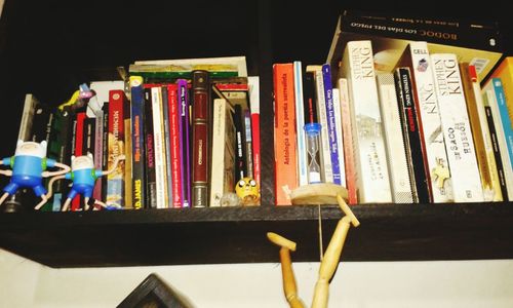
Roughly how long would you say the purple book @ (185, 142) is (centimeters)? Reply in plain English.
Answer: I'd say 18.6 cm.
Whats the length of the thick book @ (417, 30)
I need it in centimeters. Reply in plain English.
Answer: I'd guess 24.9 cm.
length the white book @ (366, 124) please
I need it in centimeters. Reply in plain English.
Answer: Approximately 21.9 cm.
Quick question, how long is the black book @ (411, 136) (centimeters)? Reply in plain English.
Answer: I'd guess 18.6 cm.
